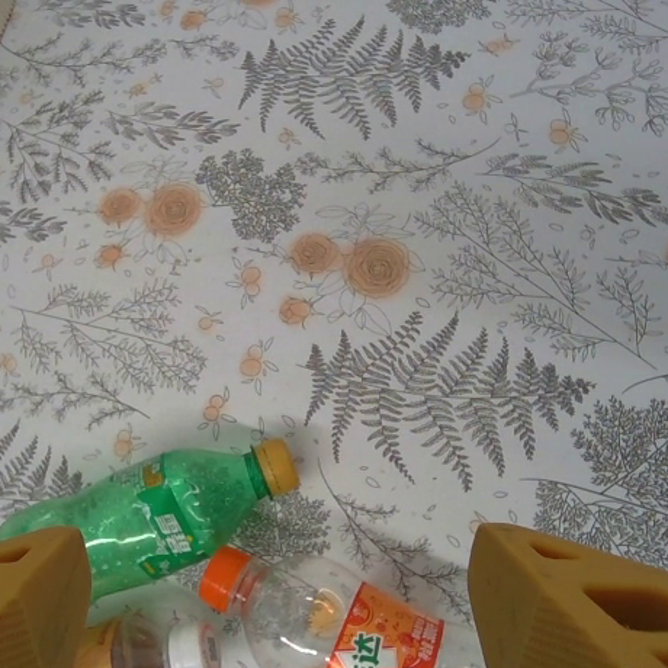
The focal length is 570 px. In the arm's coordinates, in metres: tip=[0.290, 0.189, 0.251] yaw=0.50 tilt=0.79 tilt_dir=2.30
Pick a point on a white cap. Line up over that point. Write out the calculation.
White cap: pixel (190, 657)
Spot straight below the gripper: (376, 532)
Gap right in the image ≈ -0.089 m
Gap up in the image ≈ -0.057 m
Image right, in the arm's axes = (cos(yaw), sin(yaw)) = (cos(0.50), sin(0.50)) = (0.878, 0.479)
Image up, in the arm's axes = (-sin(yaw), cos(yaw)) = (-0.479, 0.878)
Move = gap right × image right + gap up × image up = -0.089 × (0.878, 0.479) + (-0.057) × (-0.479, 0.878) = (-0.051, -0.093) m
Goal = tip + move = (0.290, 0.189) + (-0.051, -0.093) = (0.239, 0.096) m
Length of the move = √((-0.051)² + (-0.093)²) = 0.106 m
Lined up before moving (within 0.02 m)? 0.106 ≥ 0.02, so no
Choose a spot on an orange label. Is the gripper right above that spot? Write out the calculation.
Orange label: pixel (347, 635)
Spot straight below the gripper: (376, 532)
Gap right in the image ≈ -0.010 m
Gap up in the image ≈ -0.042 m
Image right, in the arm's axes = (cos(yaw), sin(yaw)) = (cos(0.50), sin(0.50)) = (0.878, 0.479)
Image up, in the arm's axes = (-sin(yaw), cos(yaw)) = (-0.479, 0.878)
Move = gap right × image right + gap up × image up = -0.010 × (0.878, 0.479) + (-0.042) × (-0.479, 0.878) = (0.011, -0.042) m
Goal = tip + move = (0.290, 0.189) + (0.011, -0.042) = (0.301, 0.147) m
Length of the move = √(0.011² + (-0.042)²) = 0.043 m
Lined up (within 0.02 m)? 0.043 ≥ 0.02, so no
